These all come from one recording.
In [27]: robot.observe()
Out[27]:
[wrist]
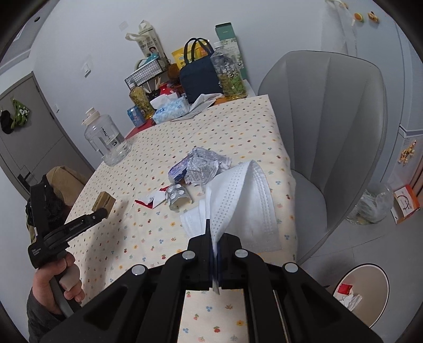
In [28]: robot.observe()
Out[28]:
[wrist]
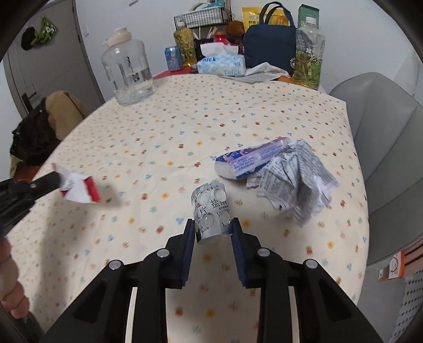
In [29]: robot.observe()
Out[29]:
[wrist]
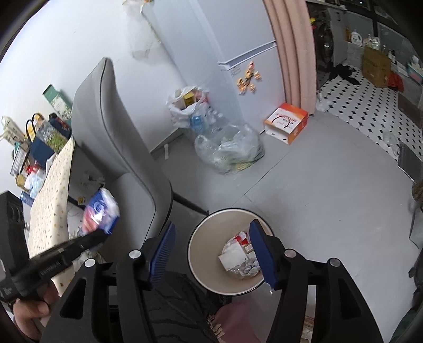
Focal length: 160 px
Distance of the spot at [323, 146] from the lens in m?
0.841
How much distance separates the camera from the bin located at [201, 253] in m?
0.469
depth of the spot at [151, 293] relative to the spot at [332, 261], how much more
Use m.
0.208
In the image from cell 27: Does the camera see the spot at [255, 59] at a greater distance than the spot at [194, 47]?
Yes
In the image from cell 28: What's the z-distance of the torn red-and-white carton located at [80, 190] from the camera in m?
0.135
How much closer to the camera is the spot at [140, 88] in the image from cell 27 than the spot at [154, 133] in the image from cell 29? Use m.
0.507
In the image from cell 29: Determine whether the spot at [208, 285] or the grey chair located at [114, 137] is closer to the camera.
grey chair located at [114, 137]
